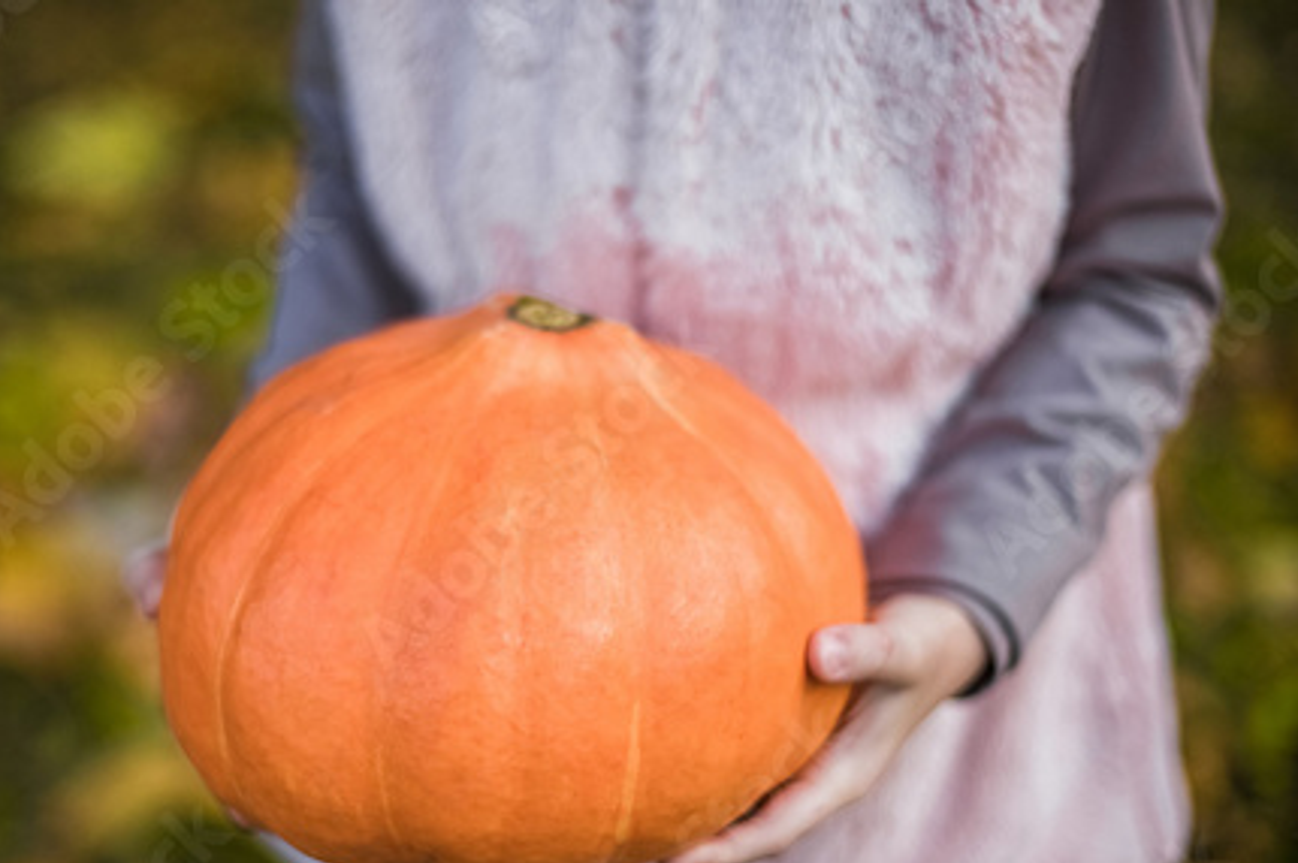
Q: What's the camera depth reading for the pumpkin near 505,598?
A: about 0.572m
